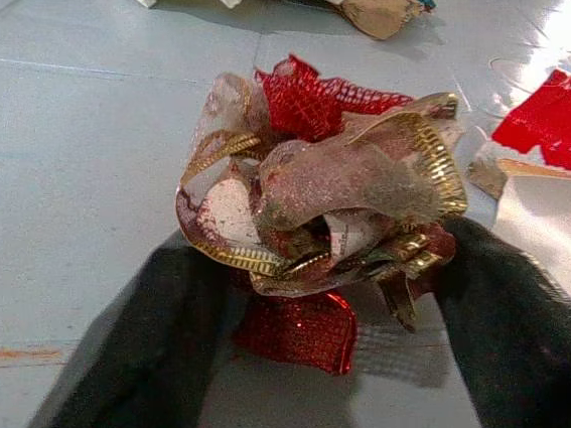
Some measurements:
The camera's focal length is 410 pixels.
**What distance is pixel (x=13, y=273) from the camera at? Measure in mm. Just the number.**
89

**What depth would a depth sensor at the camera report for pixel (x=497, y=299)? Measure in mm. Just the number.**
71

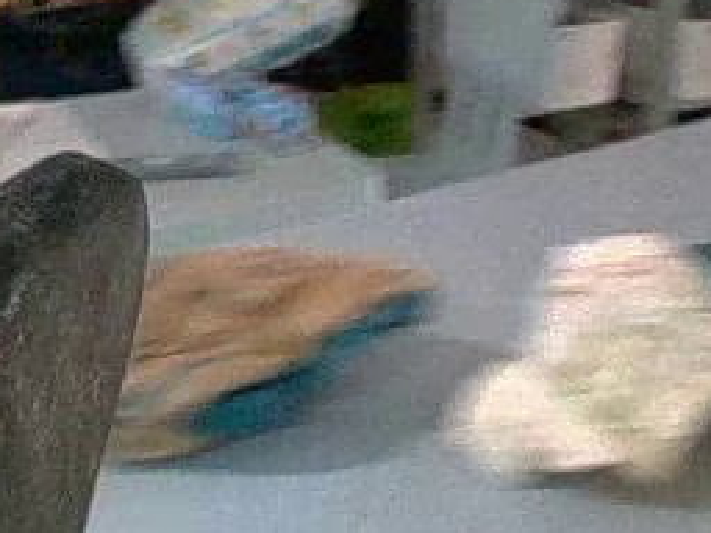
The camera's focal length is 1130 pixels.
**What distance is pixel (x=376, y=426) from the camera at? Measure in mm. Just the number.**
402

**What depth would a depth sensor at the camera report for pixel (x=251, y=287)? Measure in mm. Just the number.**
414

